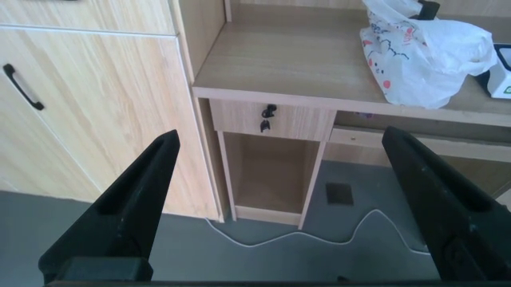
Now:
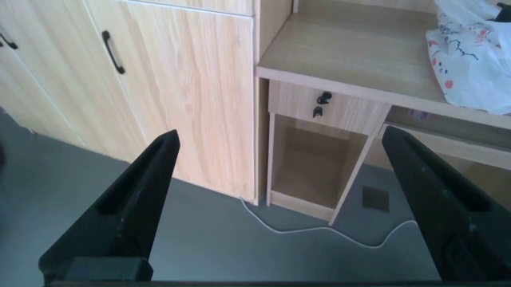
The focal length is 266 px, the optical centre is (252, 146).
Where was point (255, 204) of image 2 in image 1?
[221, 221]
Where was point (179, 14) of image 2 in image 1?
[92, 39]
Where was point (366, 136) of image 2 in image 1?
[318, 142]
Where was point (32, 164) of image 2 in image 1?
out of view
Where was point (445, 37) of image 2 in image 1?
[377, 36]
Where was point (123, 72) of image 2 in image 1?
[41, 107]
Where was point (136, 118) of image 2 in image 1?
[71, 154]
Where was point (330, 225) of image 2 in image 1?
[299, 229]
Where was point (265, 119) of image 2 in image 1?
[213, 138]
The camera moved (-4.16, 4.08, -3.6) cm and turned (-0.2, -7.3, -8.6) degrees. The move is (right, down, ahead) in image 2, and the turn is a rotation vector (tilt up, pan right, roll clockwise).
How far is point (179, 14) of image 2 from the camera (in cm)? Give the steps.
Match in image 1: (92, 39)
Lens distortion: small
With the camera's turn undone = (92, 39) rotated by (0.2, 7.3, 8.6) degrees = (151, 25)
Shift in x = 151 − 179 = -28 px
Pixels from centre = 151 − 252 = -101 px
Depth = (focal length × move right − pixels from centre × move ahead) ÷ shift = (266 × (-4.16) − (-101) × (-3.6)) ÷ (-28) = (-1106.56 − 363.6) ÷ (-28) = -1470.16 ÷ (-28) = 52.5 cm
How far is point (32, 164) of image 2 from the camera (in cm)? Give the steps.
Match in image 1: out of view, so can't triangulate
Depth ≈ 119.6 cm
